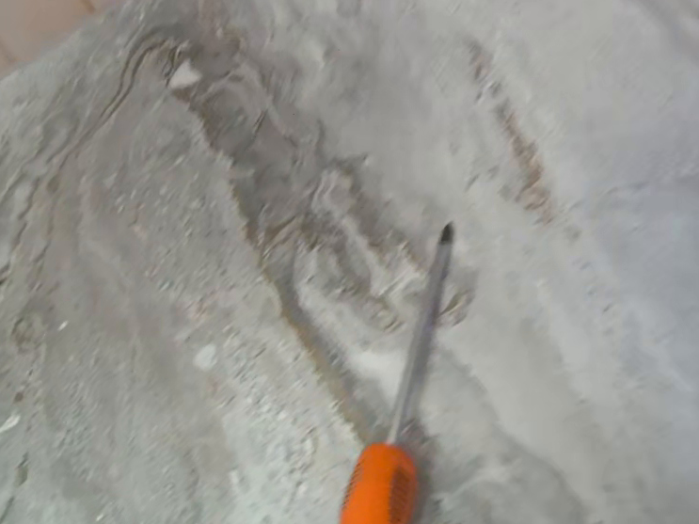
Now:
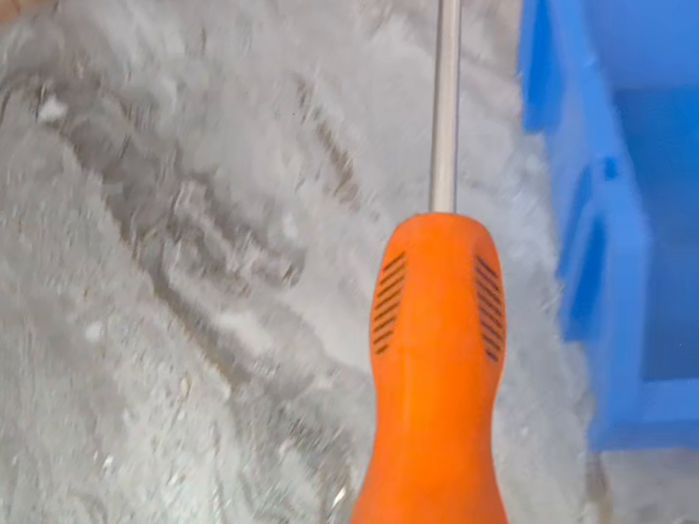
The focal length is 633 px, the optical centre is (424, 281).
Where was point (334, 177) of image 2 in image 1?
[517, 175]
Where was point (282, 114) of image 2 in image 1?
[451, 88]
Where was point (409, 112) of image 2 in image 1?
[621, 91]
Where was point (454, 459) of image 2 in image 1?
moved
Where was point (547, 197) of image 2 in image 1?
out of view
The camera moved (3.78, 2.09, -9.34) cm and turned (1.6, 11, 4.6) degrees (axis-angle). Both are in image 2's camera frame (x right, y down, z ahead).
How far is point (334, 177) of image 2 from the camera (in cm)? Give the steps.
In image 1: (517, 175)
Lens distortion: small, but non-square pixels can throw off triangulation
Depth ≈ 38.5 cm
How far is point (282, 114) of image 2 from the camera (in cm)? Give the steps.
In image 1: (451, 88)
Lens distortion: small, but non-square pixels can throw off triangulation
Depth ≈ 41.8 cm
